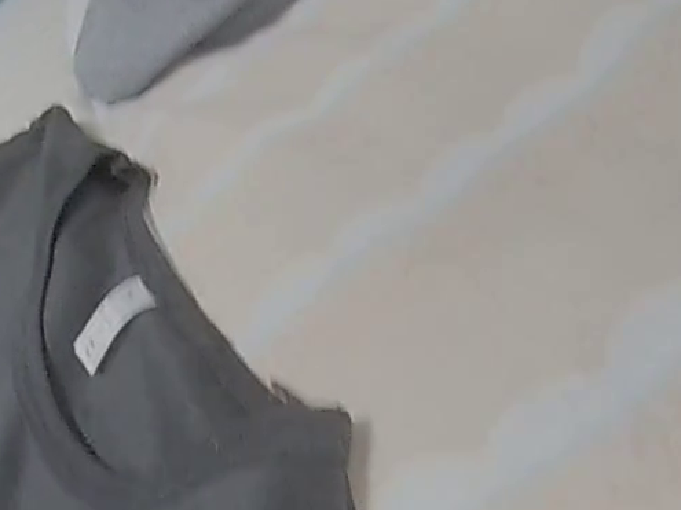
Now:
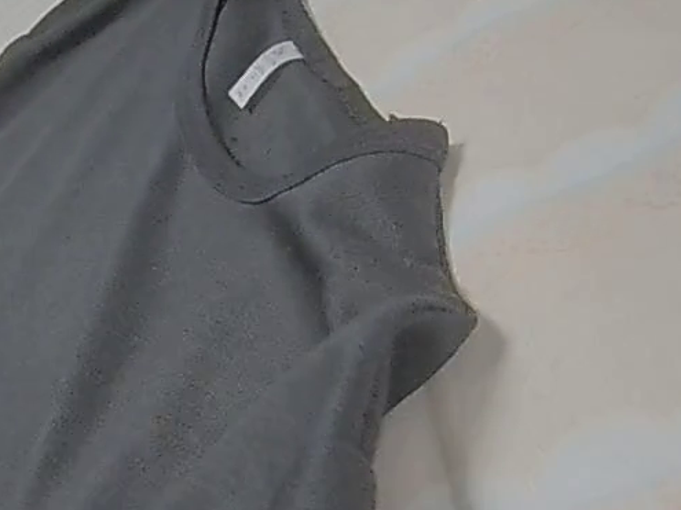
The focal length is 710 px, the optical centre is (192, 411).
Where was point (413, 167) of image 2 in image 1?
[312, 478]
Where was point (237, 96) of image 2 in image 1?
[83, 355]
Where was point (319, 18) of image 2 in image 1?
[170, 245]
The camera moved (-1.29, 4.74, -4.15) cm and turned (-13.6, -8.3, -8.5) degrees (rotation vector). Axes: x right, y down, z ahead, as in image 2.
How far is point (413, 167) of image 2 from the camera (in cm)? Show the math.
Same point in image 1: (312, 478)
Lens distortion: too large to triangulate
Depth ≈ 17.1 cm
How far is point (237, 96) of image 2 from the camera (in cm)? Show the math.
Same point in image 1: (83, 355)
Lens distortion: too large to triangulate
Depth ≈ 25.9 cm
